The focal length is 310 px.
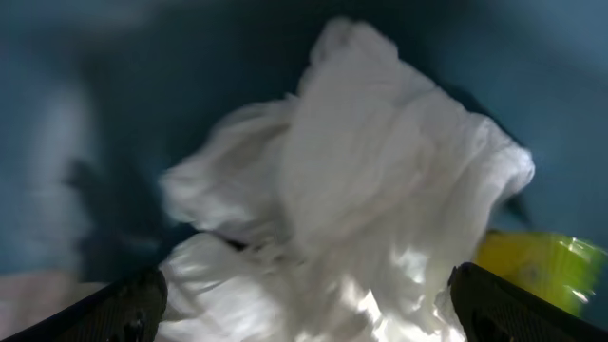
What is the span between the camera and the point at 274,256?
10.9 cm

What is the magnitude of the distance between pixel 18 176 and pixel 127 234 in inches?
1.38

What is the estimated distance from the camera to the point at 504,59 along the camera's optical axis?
10.8 cm

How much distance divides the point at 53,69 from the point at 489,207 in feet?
0.464

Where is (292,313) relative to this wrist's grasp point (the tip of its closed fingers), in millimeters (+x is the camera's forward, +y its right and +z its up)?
(11, -4, -15)

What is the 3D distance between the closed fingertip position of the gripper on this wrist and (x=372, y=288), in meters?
0.026

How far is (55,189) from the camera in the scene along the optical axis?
0.095 metres

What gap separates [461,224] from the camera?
0.102 meters

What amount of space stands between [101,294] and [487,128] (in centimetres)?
12.2

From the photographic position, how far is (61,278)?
10.6cm

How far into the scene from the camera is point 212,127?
102mm

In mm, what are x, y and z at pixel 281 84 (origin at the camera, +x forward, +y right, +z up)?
(101, -8, 29)

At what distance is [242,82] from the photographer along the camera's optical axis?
100mm

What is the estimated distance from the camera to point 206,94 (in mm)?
99

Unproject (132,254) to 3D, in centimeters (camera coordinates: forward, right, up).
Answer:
(11.0, -6.2, -3.0)

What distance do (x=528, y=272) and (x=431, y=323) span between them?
1.34 inches

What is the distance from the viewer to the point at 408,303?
103 millimetres

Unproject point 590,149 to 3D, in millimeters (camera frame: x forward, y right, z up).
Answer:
(119, 111, 9)

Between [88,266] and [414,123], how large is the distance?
0.122 m

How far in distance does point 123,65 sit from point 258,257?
77mm

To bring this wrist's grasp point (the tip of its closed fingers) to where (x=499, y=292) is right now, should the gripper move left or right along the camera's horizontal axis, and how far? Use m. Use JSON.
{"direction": "right", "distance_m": 0.047}

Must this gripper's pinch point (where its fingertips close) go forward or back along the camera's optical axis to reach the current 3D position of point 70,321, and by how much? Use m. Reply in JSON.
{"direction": "back", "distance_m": 0.035}
